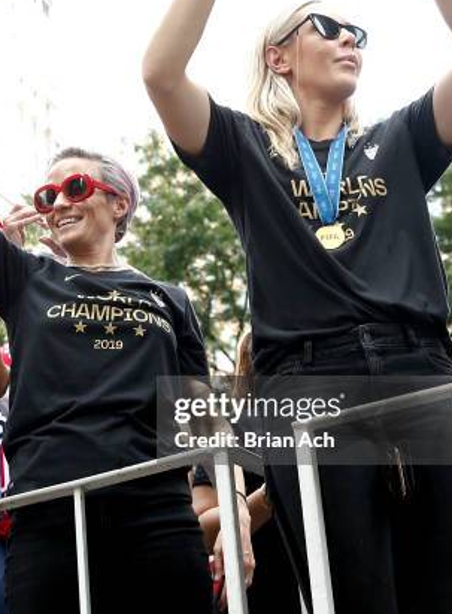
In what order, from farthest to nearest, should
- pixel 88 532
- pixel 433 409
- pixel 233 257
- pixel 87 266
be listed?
pixel 233 257 → pixel 87 266 → pixel 88 532 → pixel 433 409

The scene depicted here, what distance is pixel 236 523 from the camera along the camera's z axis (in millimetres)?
2576

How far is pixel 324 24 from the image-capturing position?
9.62 feet

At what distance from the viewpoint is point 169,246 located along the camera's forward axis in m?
17.8

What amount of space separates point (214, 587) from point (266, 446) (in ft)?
2.48

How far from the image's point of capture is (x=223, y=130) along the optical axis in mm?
2753

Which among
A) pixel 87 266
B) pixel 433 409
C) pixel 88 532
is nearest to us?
pixel 433 409

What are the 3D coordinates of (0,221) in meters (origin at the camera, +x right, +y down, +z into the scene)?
(-0.75, -0.28, 3.98)

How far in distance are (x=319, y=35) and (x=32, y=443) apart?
1.22m

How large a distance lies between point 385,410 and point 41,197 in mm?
1467

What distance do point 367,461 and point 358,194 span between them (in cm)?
62

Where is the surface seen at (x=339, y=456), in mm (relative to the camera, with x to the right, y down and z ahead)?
(222, 294, 2394)

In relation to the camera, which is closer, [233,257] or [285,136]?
[285,136]

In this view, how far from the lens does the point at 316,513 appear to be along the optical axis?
2.29 metres

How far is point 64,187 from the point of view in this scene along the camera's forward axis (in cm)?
346

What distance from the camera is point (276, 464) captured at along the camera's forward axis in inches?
98.8

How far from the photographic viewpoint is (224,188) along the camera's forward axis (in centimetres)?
276

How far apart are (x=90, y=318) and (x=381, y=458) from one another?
3.37 feet

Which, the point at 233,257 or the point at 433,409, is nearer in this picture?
the point at 433,409

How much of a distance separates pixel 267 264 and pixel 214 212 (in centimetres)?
1542

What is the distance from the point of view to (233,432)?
10.2 feet

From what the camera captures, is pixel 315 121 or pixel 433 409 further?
pixel 315 121

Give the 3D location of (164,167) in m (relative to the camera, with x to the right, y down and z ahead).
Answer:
(-0.97, -2.22, 19.22)
